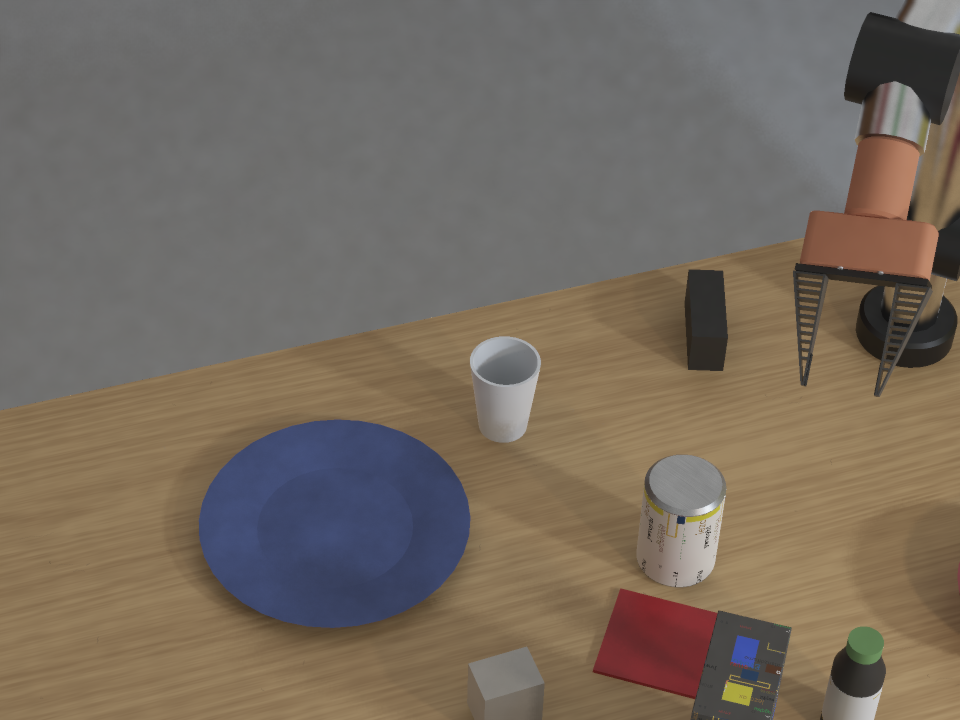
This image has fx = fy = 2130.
Q: What's the range from the camera to the plate located at 334,523 in centimetres? Answer in JSON.
A: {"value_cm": 201}
Q: Let me know whether the can located at 680,520 is farther from the camera than 100 cm. Answer in JSON.
A: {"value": true}
Q: Distance of the cup located at 504,386 relative to the tile located at 656,643 in centimetres? Answer in JSON.
A: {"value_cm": 29}
Q: Judge whether the spot at pixel 414,529 lies more than 500 cm away from the camera. Answer in JSON.
A: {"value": false}
Q: Guess how far the tile located at 656,643 is from the lens. Report lengths in centimetres. Answer in JSON.
A: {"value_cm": 192}
Q: I need to know: is the spot at pixel 206,512 nearer the camera than the spot at pixel 841,42 is? Answer in JSON.
A: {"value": true}
Q: distance from camera to the spot at pixel 347,501 in centimetres? Answer in JSON.
A: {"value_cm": 203}
Q: Let me check the distance from the plate located at 334,523 to the spot at pixel 336,603. Report lengths in centimetres. Answer in JSON.
A: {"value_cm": 10}
